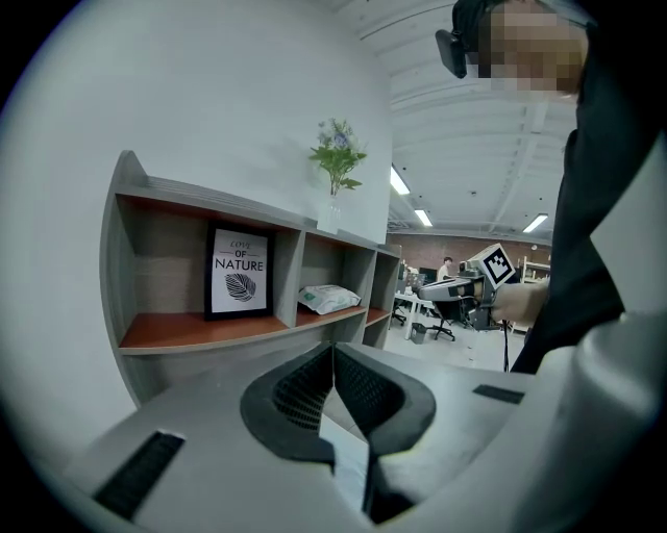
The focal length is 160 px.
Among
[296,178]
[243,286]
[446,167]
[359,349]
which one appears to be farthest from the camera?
[446,167]

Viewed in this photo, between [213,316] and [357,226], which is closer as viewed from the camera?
[213,316]

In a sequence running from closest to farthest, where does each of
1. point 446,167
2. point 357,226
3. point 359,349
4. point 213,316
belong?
point 359,349 < point 213,316 < point 357,226 < point 446,167

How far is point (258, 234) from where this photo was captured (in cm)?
35.6

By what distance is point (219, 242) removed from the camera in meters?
0.288

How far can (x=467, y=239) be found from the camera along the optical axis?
3.995m

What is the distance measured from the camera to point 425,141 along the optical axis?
1605 millimetres

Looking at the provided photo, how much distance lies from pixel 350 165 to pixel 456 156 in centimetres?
258.5

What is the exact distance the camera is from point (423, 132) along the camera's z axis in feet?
4.839

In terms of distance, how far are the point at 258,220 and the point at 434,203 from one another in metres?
4.246

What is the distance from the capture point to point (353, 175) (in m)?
0.597

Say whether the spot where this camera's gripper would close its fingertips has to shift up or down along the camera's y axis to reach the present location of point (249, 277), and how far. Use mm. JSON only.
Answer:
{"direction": "up", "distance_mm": 30}

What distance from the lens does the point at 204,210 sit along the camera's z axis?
0.194 m

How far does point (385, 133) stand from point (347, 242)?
2.917 feet

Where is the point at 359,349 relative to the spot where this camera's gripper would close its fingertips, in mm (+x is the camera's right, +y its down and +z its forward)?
(10, 1, -13)

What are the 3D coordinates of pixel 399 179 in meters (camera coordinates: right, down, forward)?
(0.975, -1.263, 1.999)

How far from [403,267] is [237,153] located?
285.2cm

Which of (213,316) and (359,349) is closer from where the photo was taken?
(359,349)

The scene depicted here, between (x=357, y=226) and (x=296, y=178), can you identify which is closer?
(x=296, y=178)

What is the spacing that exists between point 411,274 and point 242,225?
116.43 inches

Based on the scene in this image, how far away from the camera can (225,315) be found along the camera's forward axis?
28.7cm

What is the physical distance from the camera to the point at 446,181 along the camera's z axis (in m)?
2.337

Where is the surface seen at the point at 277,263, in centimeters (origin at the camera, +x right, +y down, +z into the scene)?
(-12.8, -0.7, 36.1)

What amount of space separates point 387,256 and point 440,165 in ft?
8.127

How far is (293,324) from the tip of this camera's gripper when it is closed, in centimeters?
23.7

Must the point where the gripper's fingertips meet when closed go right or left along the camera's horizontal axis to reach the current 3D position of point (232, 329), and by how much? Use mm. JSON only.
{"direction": "left", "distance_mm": 196}

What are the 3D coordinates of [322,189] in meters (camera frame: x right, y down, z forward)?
(-0.031, -0.258, 0.495)
